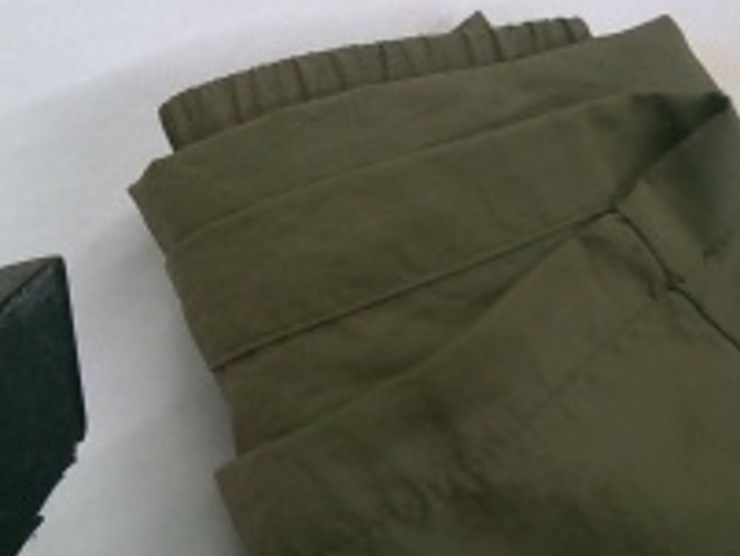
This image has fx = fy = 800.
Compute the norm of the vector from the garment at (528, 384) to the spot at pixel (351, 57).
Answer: 6.4 cm
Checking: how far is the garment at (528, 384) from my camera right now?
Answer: 14.0 cm
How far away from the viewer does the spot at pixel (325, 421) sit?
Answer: 12.6 cm
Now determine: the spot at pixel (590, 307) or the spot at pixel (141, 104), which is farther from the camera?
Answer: the spot at pixel (141, 104)
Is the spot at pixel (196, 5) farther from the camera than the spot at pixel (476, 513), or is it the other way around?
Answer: the spot at pixel (196, 5)
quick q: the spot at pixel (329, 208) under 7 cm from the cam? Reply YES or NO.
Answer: NO
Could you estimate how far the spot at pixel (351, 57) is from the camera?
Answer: 13.6 cm
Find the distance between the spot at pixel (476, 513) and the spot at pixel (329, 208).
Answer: 5.8 cm
